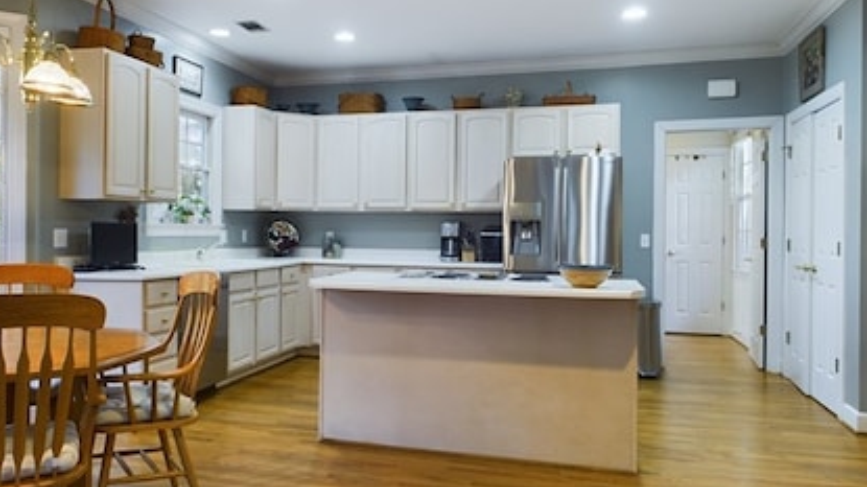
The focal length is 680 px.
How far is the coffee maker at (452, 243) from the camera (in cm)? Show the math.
Opposite edges: (450, 220), (450, 261)
Actual size ≈ 37.0 cm
Apparent size = 261 - 220 = 41 px
Depth = focal length * actual size / apparent size = 680 * 37.0 / 41 = 613.7 cm
